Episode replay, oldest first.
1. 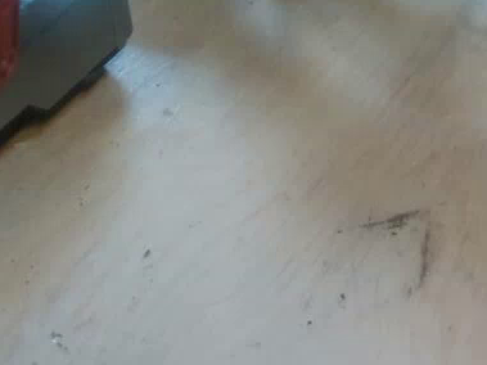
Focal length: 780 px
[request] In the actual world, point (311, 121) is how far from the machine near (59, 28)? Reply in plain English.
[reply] They're about 0.129 metres apart.
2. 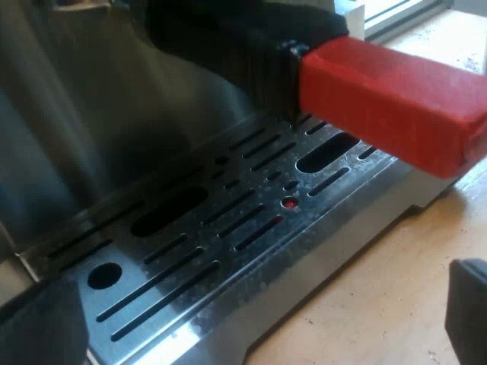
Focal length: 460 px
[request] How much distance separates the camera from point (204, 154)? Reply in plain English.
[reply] Somewhere near 0.332 metres.
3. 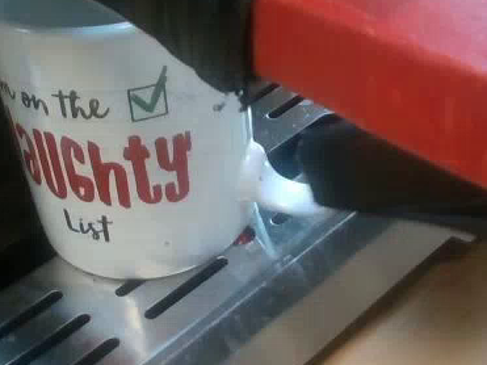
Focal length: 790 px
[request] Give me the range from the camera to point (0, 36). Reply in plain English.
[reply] Close to 0.211 metres.
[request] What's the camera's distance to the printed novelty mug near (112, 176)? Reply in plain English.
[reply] Roughly 0.235 metres from the viewpoint.
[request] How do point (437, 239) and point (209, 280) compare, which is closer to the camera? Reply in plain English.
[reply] Point (209, 280) is in front.
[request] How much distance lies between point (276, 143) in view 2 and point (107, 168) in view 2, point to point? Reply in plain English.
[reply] About 0.116 metres apart.
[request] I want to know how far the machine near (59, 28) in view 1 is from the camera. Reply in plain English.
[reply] The machine near (59, 28) in view 1 sits about 0.330 metres away.
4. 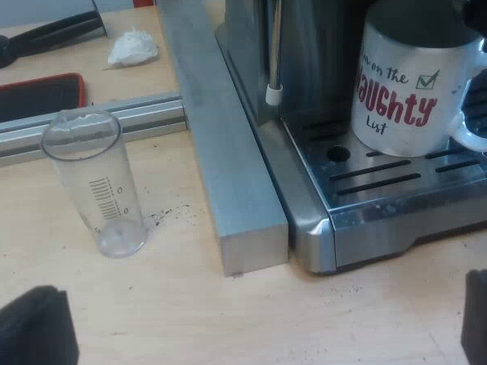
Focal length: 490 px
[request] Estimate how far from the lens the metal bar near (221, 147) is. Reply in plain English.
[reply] Approximately 0.408 metres.
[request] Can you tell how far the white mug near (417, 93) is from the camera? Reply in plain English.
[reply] The white mug near (417, 93) sits about 0.333 metres away.
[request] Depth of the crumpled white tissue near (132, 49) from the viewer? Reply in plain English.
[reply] Its depth is about 0.568 metres.
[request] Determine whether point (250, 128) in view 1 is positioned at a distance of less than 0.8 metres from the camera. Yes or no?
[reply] Yes
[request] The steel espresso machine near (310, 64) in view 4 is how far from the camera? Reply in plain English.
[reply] The steel espresso machine near (310, 64) in view 4 sits about 0.389 metres away.
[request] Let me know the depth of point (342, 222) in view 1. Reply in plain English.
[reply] It's about 0.350 metres away.
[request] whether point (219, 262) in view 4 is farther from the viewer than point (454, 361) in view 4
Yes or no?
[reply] Yes
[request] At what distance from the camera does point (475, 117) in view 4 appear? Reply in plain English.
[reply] The depth is 0.405 metres.
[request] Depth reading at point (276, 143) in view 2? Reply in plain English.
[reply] Somewhere near 0.327 metres.
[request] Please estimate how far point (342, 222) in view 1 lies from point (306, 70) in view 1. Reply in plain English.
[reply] About 0.100 metres.
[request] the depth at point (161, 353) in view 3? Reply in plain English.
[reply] 0.240 metres.
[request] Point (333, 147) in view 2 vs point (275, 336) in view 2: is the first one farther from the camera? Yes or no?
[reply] Yes
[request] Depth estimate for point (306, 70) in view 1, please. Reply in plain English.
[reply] 0.414 metres.
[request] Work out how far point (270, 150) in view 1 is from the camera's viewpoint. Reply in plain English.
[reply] Approximately 0.369 metres.
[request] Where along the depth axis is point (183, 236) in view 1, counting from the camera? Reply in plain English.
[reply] 0.325 metres or so.
